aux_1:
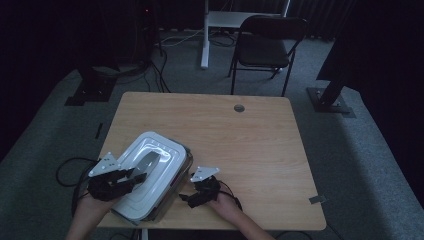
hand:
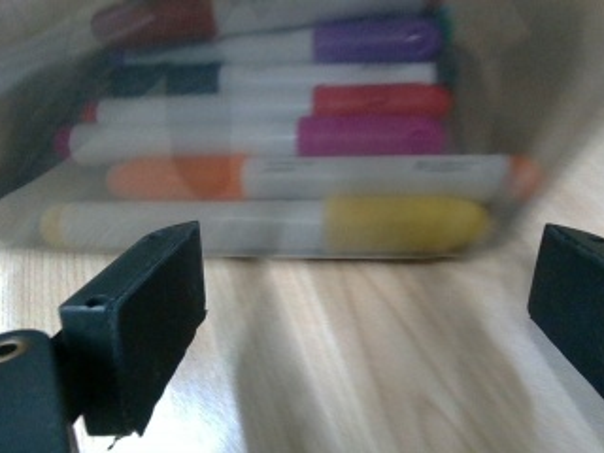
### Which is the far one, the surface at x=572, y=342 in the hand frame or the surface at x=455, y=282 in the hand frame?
The surface at x=455, y=282 in the hand frame is farther.

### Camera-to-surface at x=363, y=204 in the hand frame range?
That's 0.121m.

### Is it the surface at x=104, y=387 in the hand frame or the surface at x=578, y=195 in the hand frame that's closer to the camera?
The surface at x=104, y=387 in the hand frame is nearer the lens.

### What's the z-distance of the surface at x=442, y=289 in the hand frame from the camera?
Estimated at 0.121m.

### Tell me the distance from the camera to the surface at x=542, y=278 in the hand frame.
Roughly 0.086m from the viewpoint.

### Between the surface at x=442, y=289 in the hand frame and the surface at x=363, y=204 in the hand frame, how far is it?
~0.035m

